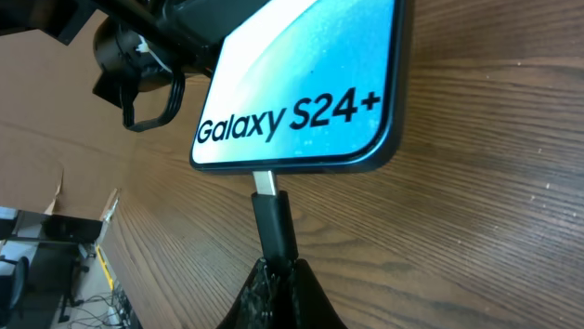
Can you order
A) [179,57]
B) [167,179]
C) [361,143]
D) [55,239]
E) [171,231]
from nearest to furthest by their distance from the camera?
[361,143] < [179,57] < [171,231] < [167,179] < [55,239]

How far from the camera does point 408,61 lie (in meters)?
0.070

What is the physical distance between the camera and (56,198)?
2.100 feet

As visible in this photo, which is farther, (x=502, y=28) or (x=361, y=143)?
(x=502, y=28)

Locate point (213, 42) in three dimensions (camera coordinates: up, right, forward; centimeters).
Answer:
(5.1, -3.3, 12.4)

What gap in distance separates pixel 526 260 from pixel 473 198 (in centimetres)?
4.7

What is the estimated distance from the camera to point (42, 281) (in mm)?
3564

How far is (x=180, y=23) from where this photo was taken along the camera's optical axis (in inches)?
4.64

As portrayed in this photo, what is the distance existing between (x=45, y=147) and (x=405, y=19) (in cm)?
75.2

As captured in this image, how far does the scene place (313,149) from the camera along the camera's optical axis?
0.238 ft

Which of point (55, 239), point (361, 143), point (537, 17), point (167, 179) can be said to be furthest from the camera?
point (55, 239)

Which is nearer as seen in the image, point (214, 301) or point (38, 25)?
point (38, 25)

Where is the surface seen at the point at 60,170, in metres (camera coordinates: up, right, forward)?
(-0.013, -0.492, 0.632)

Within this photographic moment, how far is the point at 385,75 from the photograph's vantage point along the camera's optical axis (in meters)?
0.066

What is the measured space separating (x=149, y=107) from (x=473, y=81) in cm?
66.3

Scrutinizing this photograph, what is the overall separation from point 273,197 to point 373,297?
196 mm

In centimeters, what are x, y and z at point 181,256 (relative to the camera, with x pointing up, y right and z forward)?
(-13.7, -16.5, 44.9)

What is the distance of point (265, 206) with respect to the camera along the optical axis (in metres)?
0.085

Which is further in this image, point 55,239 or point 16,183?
point 55,239

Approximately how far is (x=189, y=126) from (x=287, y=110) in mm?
502

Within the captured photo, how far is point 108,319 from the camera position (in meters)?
3.034

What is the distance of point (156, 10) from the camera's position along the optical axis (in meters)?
0.125

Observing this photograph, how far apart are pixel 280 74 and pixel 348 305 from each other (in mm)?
223
